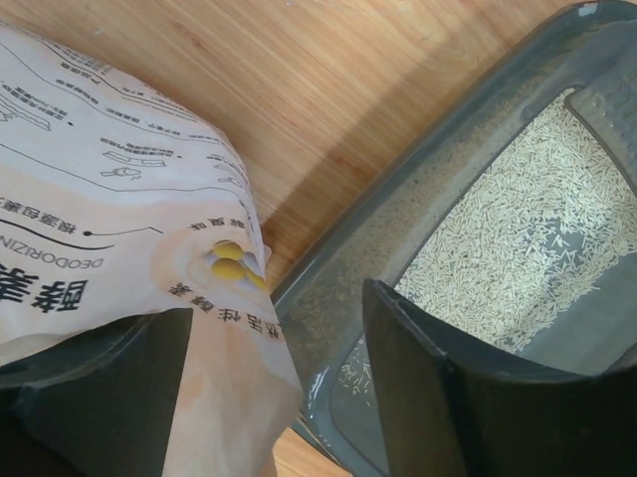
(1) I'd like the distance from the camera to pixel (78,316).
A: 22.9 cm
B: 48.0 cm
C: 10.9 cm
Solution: C
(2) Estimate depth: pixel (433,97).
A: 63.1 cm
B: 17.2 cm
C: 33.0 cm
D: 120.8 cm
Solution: C
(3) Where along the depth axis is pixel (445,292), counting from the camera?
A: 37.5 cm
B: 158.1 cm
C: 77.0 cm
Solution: A
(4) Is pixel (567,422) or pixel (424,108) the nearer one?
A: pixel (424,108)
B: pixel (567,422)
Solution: B
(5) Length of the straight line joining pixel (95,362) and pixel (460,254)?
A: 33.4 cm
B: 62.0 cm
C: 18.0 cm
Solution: A
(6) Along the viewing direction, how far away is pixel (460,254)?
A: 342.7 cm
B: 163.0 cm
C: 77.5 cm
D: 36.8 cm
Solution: D
